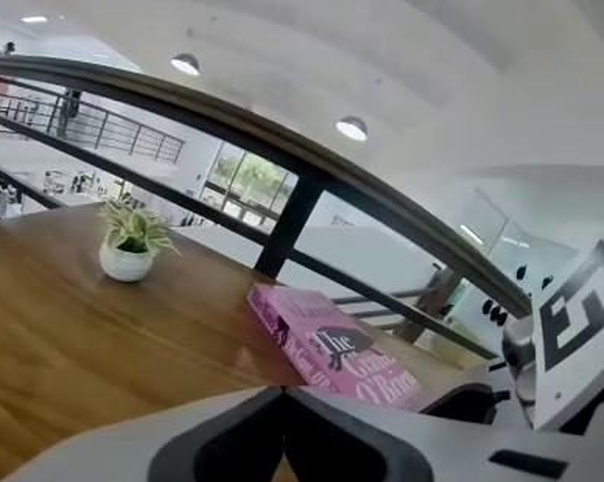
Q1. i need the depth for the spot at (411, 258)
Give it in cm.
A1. I'd estimate 212.8 cm.

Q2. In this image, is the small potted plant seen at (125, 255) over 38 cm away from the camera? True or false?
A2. False

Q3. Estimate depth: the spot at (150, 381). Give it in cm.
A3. That's 13.8 cm.

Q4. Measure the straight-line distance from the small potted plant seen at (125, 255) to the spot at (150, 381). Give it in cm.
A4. 13.6 cm

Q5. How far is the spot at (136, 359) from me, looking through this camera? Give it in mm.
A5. Maybe 147 mm.

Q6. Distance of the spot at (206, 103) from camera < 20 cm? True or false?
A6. False

